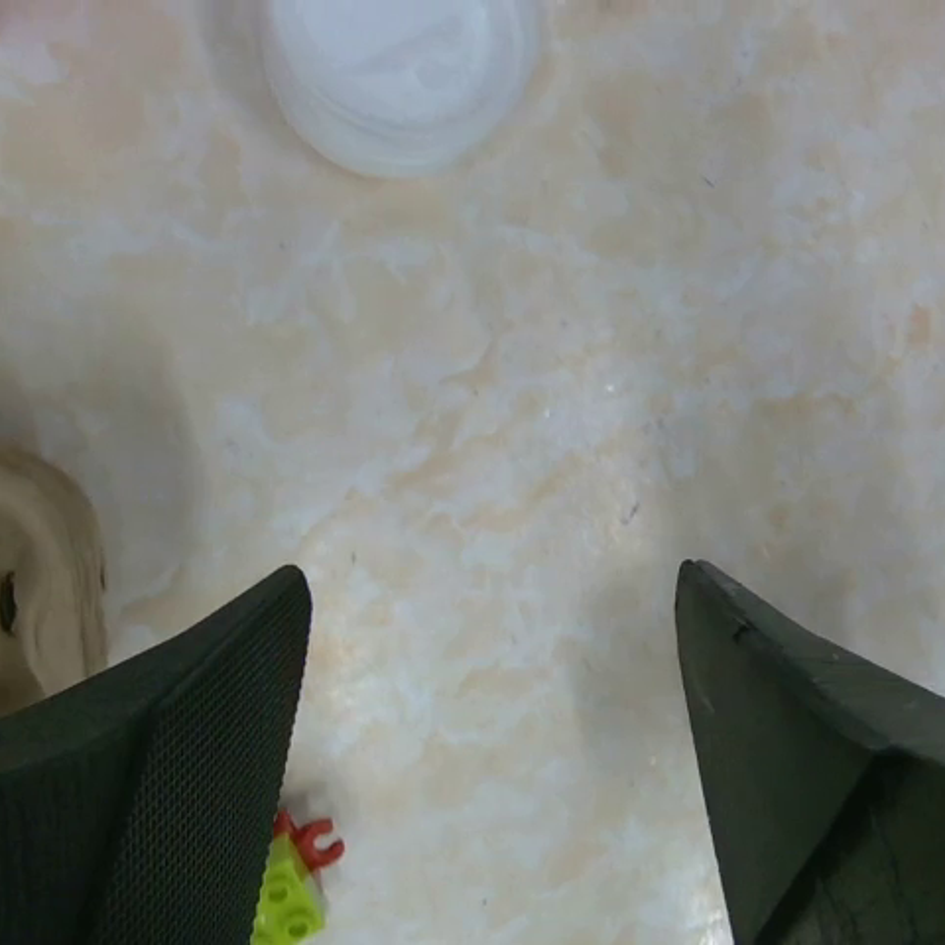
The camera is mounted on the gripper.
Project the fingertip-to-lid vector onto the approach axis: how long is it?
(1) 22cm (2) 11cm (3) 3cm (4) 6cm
(1)
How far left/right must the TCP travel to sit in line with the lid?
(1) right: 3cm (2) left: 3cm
(2)
